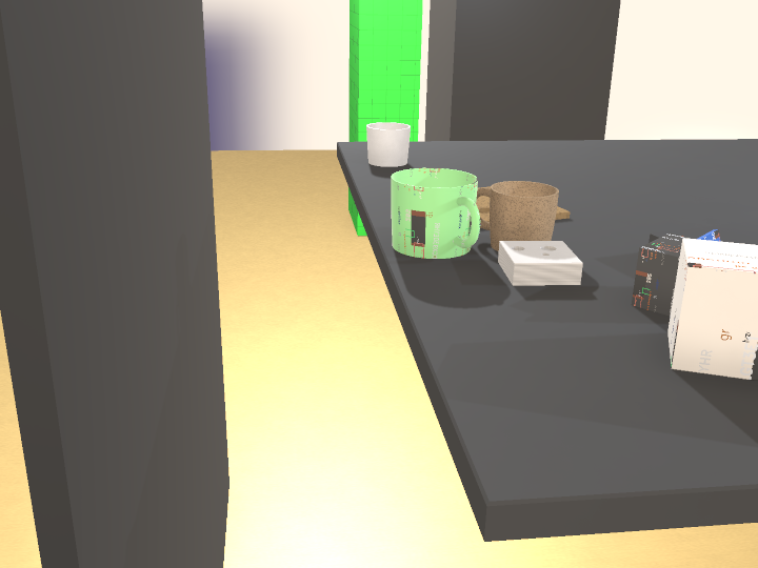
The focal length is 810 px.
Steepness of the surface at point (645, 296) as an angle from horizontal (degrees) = 90°
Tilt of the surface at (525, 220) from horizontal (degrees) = 87°
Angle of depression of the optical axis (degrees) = 21°
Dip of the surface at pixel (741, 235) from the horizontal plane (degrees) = 0°
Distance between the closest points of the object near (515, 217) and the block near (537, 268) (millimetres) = 16 mm
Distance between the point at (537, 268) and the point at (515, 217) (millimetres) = 97 mm
